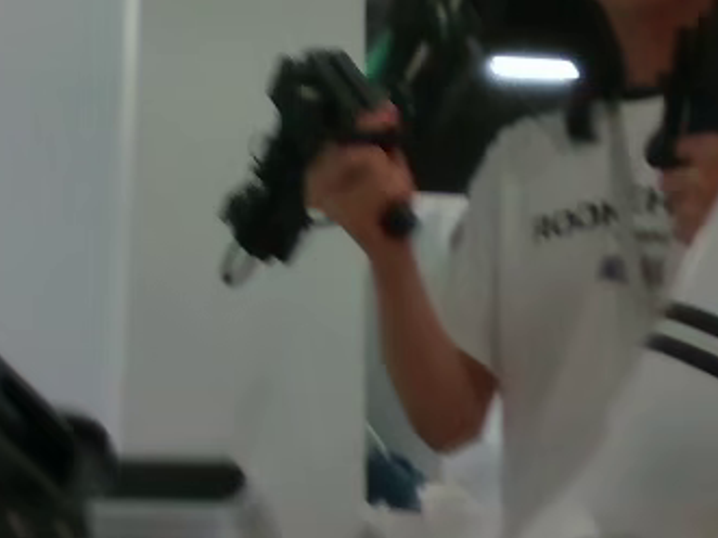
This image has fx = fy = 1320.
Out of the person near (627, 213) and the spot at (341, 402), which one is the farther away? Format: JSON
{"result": "spot at (341, 402)"}
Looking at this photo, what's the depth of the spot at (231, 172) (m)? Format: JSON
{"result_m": 1.744}
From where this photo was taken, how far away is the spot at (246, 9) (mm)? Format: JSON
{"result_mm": 1776}
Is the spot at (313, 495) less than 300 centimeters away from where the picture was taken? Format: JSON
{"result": true}
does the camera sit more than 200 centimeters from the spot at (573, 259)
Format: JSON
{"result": false}
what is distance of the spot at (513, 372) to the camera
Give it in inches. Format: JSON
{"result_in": 48.3}
